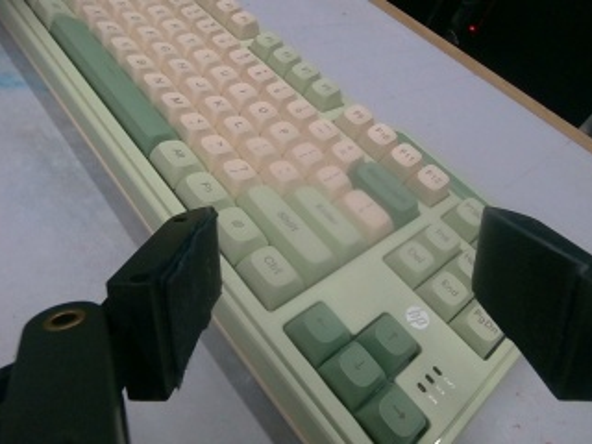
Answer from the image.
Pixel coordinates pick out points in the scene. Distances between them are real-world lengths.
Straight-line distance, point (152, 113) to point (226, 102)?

Approx. 3.9 cm

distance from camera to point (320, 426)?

Approx. 12.9 cm

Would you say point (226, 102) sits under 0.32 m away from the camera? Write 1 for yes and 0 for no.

1

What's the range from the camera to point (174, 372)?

Approx. 7.4 cm

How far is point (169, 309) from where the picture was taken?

Approx. 7.1 cm

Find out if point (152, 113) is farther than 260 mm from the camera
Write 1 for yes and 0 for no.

0

